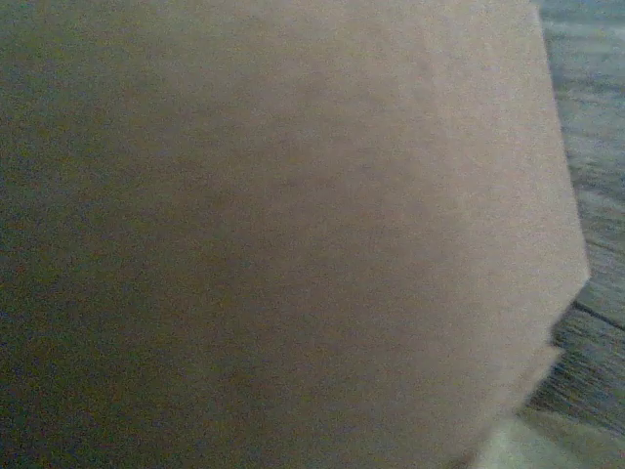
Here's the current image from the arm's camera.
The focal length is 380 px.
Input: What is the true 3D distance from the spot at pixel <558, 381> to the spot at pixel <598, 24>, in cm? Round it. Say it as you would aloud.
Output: six centimetres
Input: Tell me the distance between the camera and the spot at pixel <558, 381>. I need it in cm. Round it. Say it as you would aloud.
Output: seven centimetres
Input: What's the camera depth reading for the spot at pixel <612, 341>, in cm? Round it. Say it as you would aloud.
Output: six centimetres
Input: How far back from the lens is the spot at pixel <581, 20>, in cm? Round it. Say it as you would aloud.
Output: six centimetres
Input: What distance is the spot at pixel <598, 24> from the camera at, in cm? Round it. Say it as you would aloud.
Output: six centimetres
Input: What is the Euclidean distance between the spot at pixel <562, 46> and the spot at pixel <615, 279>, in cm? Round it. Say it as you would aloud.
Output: four centimetres
